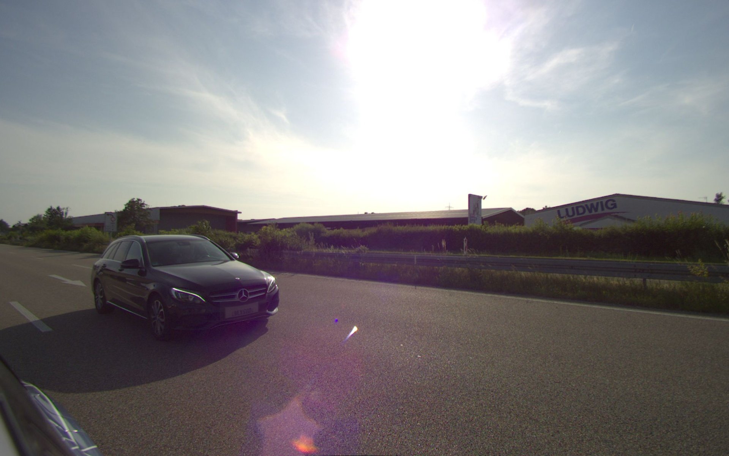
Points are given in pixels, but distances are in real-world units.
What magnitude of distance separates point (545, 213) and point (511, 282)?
4448 cm

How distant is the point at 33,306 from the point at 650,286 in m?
13.0

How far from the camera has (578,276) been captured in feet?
29.9

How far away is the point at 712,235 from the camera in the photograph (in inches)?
877

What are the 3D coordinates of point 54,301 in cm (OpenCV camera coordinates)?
(-702, 167, 876)

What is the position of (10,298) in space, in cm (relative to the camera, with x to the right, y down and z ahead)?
(-853, 171, 928)

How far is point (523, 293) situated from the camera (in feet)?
28.3

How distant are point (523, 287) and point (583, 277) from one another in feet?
5.55

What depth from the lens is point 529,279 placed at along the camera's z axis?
9.40 meters

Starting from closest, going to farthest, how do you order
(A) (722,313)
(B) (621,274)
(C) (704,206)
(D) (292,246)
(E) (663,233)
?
(A) (722,313) < (B) (621,274) < (D) (292,246) < (E) (663,233) < (C) (704,206)

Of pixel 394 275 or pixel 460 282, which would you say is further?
pixel 394 275

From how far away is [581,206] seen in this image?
151 ft

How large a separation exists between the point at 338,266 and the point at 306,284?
256 cm

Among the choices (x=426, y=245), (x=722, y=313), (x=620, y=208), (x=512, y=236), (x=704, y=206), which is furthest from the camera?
(x=620, y=208)

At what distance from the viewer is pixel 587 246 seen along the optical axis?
27.9 meters

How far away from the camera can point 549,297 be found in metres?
8.13

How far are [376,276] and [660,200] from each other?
43.5 meters

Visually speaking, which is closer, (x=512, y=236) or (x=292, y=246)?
(x=292, y=246)

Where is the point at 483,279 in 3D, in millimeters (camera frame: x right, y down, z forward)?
(3244, 1328, 9817)

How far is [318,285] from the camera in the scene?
1073 cm

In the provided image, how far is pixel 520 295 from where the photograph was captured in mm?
8642

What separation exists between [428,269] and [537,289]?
3.58 m

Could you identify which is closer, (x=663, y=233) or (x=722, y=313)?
(x=722, y=313)
